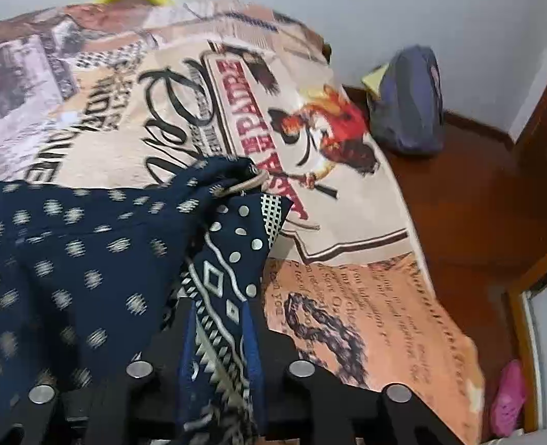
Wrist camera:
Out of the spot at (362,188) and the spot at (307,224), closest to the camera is the spot at (307,224).
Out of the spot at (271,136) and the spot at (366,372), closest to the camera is the spot at (366,372).
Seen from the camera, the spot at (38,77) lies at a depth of 37.2 centimetres.
